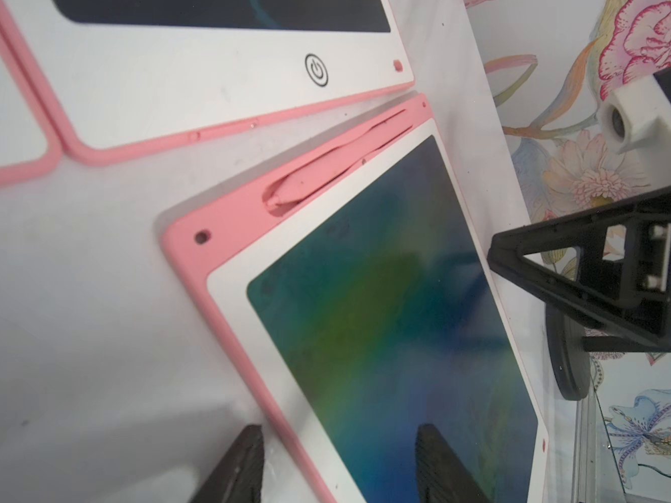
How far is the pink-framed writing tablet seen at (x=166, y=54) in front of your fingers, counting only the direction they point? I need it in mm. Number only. 44
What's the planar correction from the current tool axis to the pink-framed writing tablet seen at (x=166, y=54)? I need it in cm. 4.8 to the left; 9.2 up
